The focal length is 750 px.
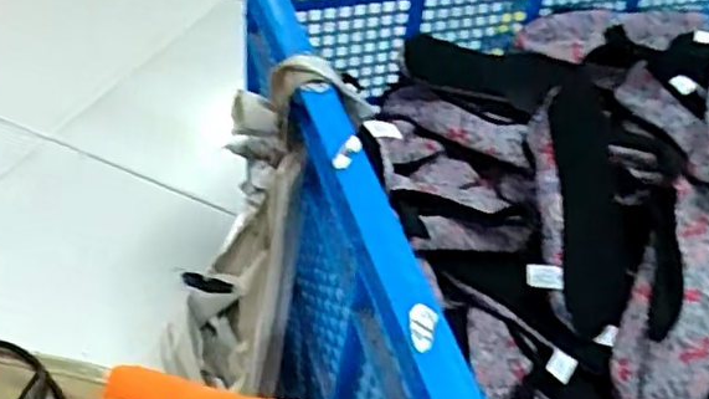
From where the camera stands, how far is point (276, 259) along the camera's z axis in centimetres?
61.7

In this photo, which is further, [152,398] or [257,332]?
[257,332]

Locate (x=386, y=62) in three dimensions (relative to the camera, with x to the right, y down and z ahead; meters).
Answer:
(0.037, -0.158, 0.863)

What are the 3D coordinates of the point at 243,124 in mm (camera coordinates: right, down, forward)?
(-83, -56, 555)

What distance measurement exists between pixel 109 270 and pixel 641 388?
36.85 inches

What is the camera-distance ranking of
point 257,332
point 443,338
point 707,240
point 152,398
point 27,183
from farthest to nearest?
point 27,183
point 707,240
point 257,332
point 152,398
point 443,338

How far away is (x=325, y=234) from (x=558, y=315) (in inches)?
11.94

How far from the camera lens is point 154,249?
4.217ft

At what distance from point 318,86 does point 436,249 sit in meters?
0.292

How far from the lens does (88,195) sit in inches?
50.95

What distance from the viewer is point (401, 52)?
859 millimetres

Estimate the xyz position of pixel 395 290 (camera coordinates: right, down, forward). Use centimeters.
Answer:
(2.1, 4.8, 40.3)

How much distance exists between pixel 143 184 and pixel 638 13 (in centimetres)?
79.2

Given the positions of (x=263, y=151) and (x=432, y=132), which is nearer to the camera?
(x=263, y=151)

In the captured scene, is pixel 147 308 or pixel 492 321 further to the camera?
pixel 147 308

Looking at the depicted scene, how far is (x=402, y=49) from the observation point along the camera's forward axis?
2.810ft

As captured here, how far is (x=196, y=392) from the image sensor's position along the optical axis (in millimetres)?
487

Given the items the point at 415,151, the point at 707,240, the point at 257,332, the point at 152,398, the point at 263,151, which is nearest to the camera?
the point at 152,398

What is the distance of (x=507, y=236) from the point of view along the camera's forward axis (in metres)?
0.785

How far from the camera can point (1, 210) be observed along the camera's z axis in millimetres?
1342

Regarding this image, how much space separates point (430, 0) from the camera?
84.5 cm

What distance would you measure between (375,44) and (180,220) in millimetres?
538

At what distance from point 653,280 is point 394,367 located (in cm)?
39.1
